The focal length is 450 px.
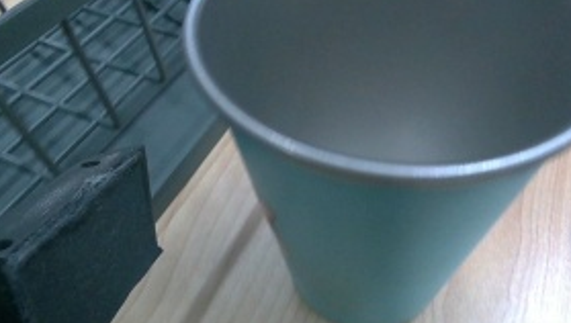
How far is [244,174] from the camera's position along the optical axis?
0.208 metres

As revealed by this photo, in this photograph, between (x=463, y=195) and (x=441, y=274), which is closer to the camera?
(x=463, y=195)

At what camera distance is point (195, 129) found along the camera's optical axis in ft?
0.680

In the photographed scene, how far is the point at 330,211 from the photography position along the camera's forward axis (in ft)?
0.273

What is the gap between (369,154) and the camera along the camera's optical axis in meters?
0.164

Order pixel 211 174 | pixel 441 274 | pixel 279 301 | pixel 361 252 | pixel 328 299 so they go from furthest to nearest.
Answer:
pixel 211 174, pixel 279 301, pixel 328 299, pixel 441 274, pixel 361 252

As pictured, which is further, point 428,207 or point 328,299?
point 328,299

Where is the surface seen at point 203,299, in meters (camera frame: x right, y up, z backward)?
(-0.031, -0.052, -0.173)

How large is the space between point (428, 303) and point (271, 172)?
0.313ft

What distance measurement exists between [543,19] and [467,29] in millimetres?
23

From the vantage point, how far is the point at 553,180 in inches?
7.48

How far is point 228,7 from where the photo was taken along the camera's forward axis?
104 mm

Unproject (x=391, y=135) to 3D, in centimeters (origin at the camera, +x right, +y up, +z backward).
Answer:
(3.9, 0.9, -15.8)

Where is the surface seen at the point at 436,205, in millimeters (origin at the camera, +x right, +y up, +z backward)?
(26, -8, -76)

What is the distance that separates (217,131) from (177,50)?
0.049m

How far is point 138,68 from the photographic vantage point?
220 millimetres

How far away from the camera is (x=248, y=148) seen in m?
0.083

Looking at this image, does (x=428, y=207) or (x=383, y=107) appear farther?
(x=383, y=107)

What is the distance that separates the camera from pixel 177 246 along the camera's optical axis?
7.41 inches

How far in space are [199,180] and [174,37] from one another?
8.1 centimetres

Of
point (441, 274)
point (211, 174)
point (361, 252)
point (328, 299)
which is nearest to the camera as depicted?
point (361, 252)

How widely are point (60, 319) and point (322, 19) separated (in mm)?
98
